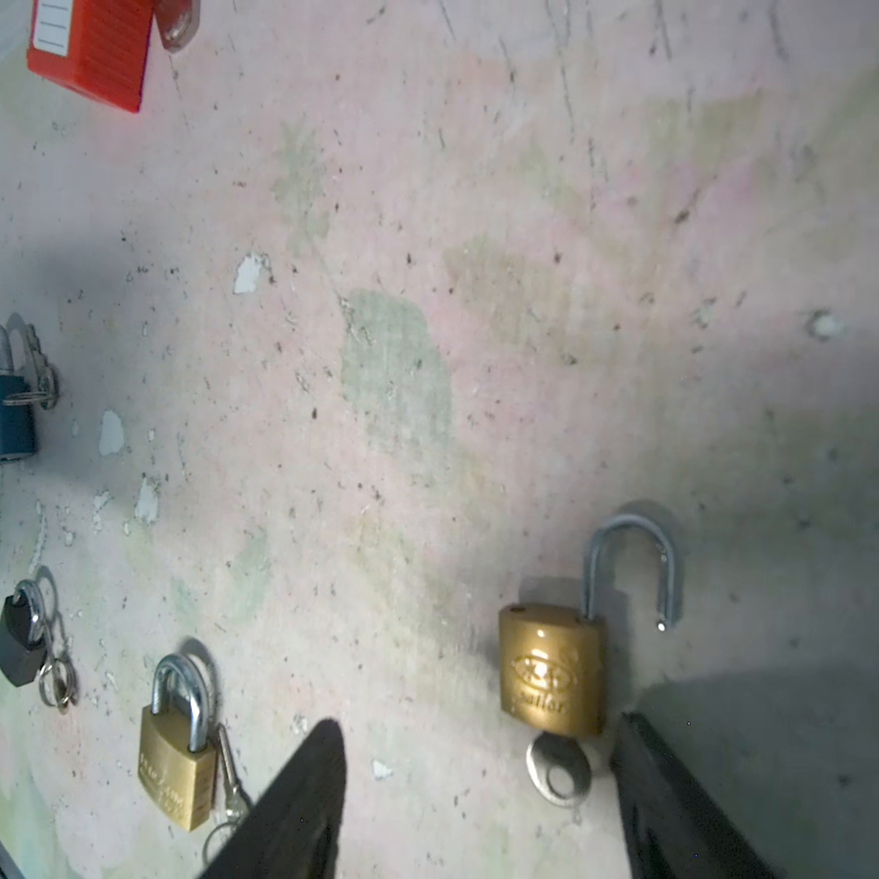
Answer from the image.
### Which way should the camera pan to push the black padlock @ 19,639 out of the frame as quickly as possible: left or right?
Right.

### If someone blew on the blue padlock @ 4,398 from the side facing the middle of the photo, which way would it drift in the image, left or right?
Left.

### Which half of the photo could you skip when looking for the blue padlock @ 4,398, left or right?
Right.

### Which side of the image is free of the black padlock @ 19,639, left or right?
Right.

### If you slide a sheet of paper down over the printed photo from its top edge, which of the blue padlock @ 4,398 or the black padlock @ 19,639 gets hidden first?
The blue padlock.

